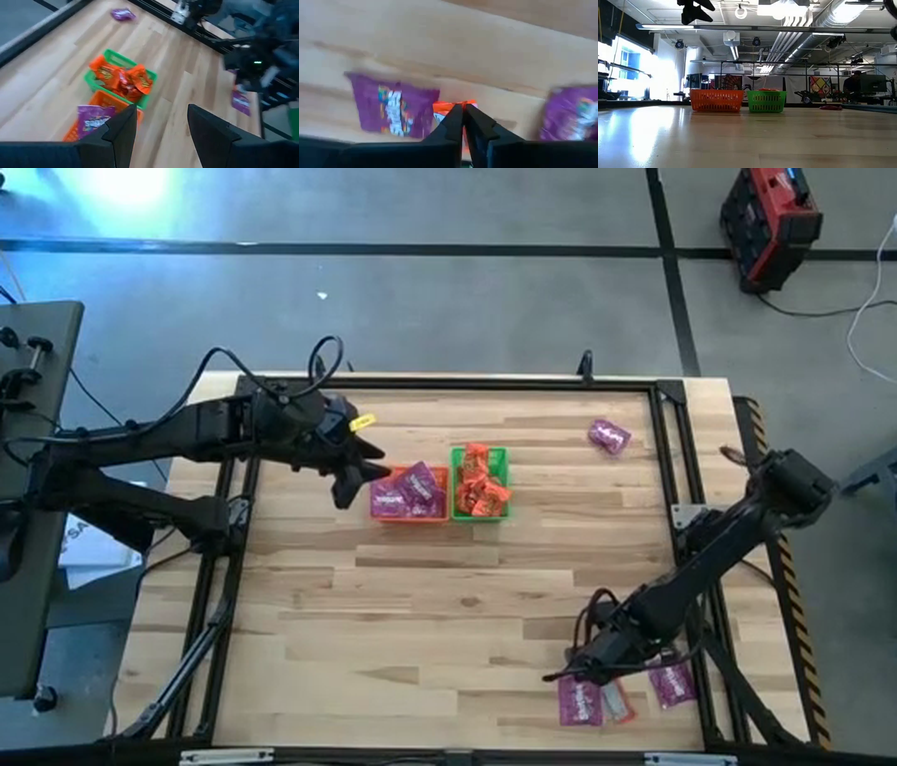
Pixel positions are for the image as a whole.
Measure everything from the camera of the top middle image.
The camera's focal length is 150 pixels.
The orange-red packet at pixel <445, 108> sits 23 mm from the gripper's fingertips.
